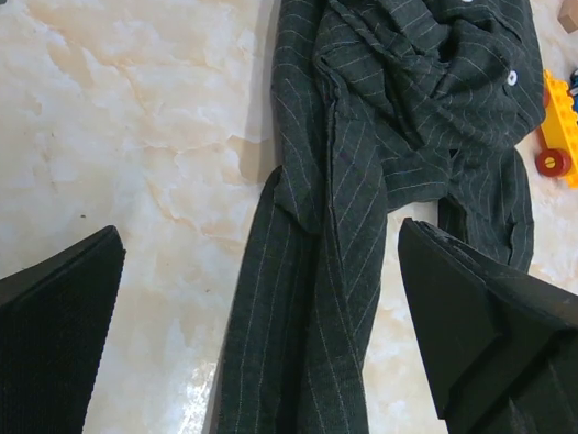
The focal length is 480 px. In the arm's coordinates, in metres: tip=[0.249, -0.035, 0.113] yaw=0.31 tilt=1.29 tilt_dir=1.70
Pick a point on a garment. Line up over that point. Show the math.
Garment: pixel (408, 71)
Spot straight below the gripper: (156, 274)
Gap right in the image ≈ 0.121 m
Gap up in the image ≈ 0.119 m
Image right, in the arm's axes = (cos(yaw), sin(yaw)) = (cos(0.31), sin(0.31)) = (0.952, 0.305)
Image up, in the arm's axes = (-sin(yaw), cos(yaw)) = (-0.305, 0.952)
Move = gap right × image right + gap up × image up = 0.121 × (0.952, 0.305) + 0.119 × (-0.305, 0.952) = (0.079, 0.150) m
Goal = tip + move = (0.249, -0.035) + (0.079, 0.150) = (0.328, 0.115) m
Distance to move = √(0.079² + 0.150²) = 0.170 m
Lined up to begin with (within 0.02 m)? 0.170 ≥ 0.02, so no
